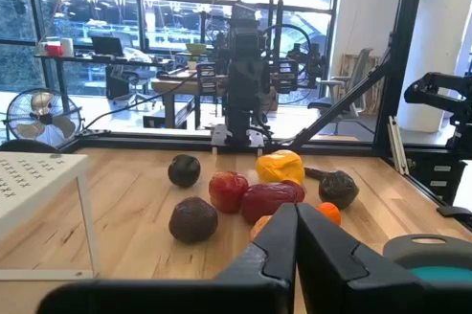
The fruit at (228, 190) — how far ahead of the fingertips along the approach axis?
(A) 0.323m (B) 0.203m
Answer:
A
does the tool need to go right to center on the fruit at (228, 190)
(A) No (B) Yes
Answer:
A
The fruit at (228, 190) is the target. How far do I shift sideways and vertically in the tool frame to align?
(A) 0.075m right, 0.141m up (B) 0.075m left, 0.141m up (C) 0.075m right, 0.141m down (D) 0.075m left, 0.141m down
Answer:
D
